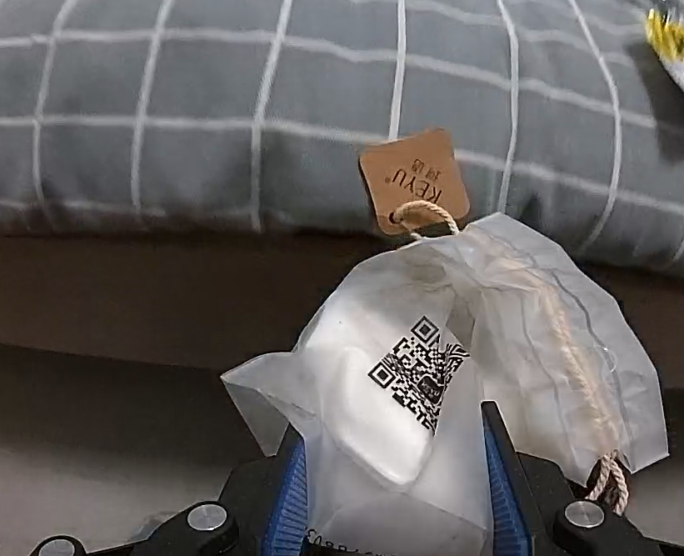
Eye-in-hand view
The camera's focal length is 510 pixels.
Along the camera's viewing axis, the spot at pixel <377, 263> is 13.9 cm out.
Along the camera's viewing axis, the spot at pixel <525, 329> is 12.8 cm out.
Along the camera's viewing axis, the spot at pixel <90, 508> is 53.5 cm out.
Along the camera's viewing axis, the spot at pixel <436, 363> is 12.0 cm out.
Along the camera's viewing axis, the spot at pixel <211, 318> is 31.4 cm out.
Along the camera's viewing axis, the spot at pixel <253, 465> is 9.3 cm out.
